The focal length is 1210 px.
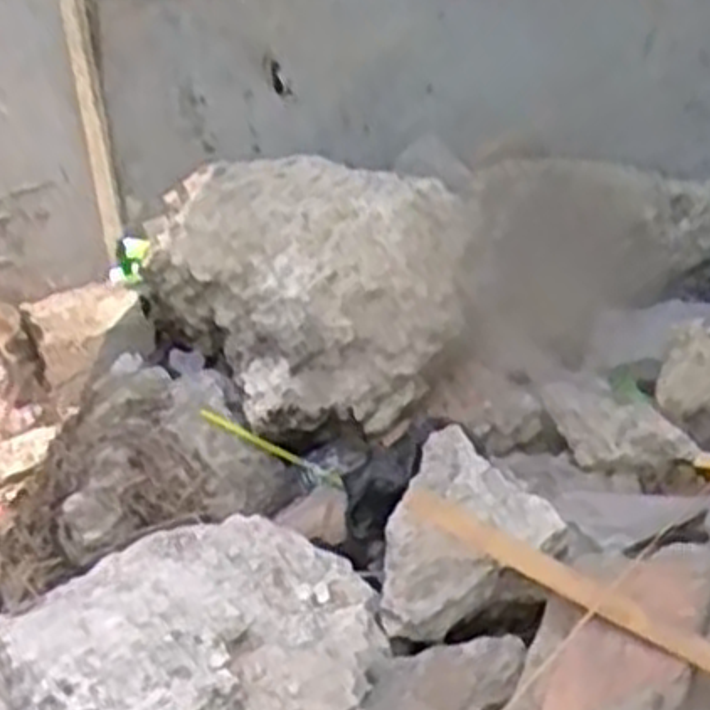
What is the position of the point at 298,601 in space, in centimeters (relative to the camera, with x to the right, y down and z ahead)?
(-4.7, 20.5, 99.6)

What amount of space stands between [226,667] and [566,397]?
540mm

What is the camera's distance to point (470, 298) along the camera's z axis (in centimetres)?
124.0

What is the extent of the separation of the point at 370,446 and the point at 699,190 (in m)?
0.569

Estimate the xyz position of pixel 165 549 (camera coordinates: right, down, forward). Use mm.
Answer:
(-157, 161, 998)

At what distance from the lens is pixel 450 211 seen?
1255 mm

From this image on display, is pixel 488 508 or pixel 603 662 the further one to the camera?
pixel 488 508

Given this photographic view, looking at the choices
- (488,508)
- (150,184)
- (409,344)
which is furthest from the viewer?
(150,184)

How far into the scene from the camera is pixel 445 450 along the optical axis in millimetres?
1099

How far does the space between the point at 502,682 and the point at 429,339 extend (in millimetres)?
390

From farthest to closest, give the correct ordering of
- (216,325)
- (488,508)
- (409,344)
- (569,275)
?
1. (569,275)
2. (216,325)
3. (409,344)
4. (488,508)

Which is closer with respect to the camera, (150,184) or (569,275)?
(569,275)

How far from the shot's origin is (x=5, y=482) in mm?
1328

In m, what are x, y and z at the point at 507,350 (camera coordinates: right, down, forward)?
(0.162, -0.004, 1.295)

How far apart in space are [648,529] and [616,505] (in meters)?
0.036

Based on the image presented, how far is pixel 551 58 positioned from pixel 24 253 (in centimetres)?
72.5

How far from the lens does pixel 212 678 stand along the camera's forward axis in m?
0.844

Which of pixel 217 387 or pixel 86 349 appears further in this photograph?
pixel 86 349

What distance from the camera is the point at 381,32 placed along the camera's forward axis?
5.001 feet

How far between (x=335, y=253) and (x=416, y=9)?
43.8 centimetres

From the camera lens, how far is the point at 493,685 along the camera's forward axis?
908mm

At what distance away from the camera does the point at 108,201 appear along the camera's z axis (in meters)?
1.672

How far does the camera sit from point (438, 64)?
5.032ft
